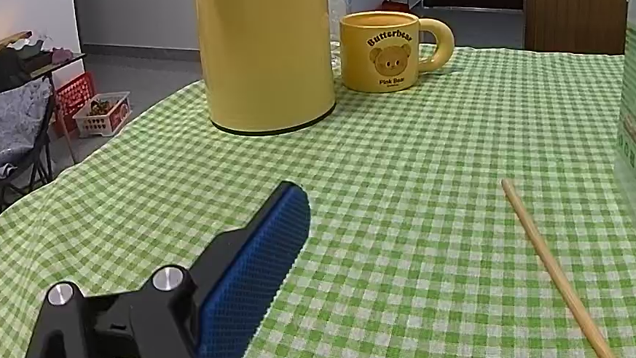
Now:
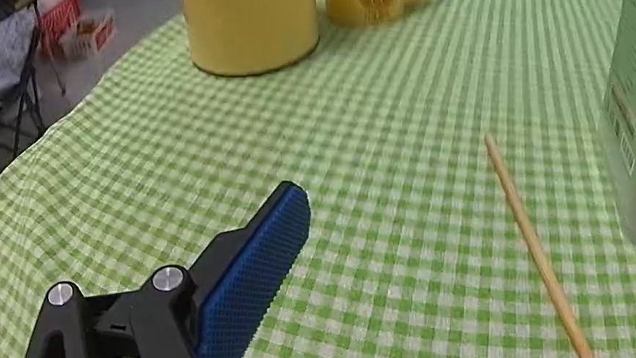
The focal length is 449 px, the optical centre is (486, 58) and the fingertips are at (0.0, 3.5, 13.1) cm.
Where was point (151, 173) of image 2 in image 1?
[166, 215]
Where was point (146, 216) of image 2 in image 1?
[159, 252]
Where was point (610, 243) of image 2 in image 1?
[634, 268]
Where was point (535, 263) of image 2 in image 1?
[559, 291]
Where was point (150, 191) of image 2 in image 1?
[165, 229]
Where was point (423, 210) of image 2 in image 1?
[442, 247]
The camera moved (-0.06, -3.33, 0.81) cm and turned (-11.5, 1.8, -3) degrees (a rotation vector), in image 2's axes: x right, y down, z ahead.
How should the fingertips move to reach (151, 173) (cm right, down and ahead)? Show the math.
Same point in image 1: (166, 215)
Lens distortion: too large to triangulate
Depth by eye ≈ 24.6 cm
Right of the camera ≈ -23.9 cm
Down from the camera ≈ 8.2 cm
Offset = (right, down, depth) − fingertips = (-23.9, 8.2, 24.6) − (0.0, 3.5, 13.1) = (-23.9, 4.7, 11.5) cm
Between the fingers? no
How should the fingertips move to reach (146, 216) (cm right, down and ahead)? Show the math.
Same point in image 1: (159, 252)
Lens distortion: significant, but it mostly cancels in the depth
With the camera's turn undone = (159, 252) rotated by (11.5, -1.8, 3) degrees = (150, 139)
Disparity in y = 139 − 216 = -77 px
Pixels from centre = 139 − 58 = 81 px
Depth = (focal length × move down − pixels from centre × move ahead) / disparity = (449 × (-3.33) − 81 × 0.81) / (-77) = (-1495.17 − 65.61) / (-77) = -1560.78 / (-77) = 20.3 cm
Right of the camera ≈ -20.9 cm
Down from the camera ≈ 9.7 cm
Offset = (right, down, depth) − fingertips = (-20.9, 9.7, 20.3) − (0.0, 3.5, 13.1) = (-20.9, 6.2, 7.2) cm
Between the fingers? no
